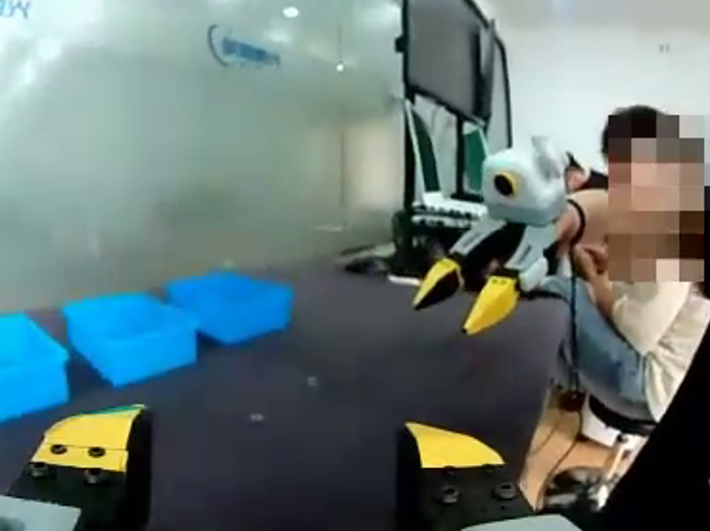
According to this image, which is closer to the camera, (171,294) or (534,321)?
(171,294)

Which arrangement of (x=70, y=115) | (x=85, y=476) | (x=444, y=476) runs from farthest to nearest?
(x=70, y=115) > (x=444, y=476) > (x=85, y=476)

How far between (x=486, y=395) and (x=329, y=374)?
17.0cm

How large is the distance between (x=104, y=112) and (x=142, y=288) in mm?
353

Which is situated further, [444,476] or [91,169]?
[91,169]

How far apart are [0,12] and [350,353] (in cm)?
75.9

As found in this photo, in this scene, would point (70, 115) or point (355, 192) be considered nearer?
point (70, 115)

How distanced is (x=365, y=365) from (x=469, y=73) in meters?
1.001

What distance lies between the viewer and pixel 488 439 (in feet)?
1.031

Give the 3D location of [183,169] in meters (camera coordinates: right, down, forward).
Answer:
(-0.347, -0.197, 0.764)

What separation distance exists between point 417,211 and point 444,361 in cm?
48.8

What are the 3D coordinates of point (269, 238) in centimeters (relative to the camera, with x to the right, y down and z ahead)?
(-21.6, -6.9, 101.9)

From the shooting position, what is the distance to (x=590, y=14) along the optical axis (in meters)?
2.472

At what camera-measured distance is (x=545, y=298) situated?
0.750 meters

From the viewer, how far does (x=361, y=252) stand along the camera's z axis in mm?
1307

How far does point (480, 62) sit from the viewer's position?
1193 mm

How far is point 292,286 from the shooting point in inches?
30.90

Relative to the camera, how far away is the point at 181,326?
405 mm

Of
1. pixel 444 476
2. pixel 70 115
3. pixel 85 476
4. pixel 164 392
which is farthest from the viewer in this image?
pixel 70 115

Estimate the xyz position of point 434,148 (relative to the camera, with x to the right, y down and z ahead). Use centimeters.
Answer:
(25.4, -35.4, 120.8)

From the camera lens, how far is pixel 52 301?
56.2 centimetres

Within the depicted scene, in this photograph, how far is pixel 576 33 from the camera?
279.2cm

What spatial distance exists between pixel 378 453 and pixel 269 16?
39.76 inches
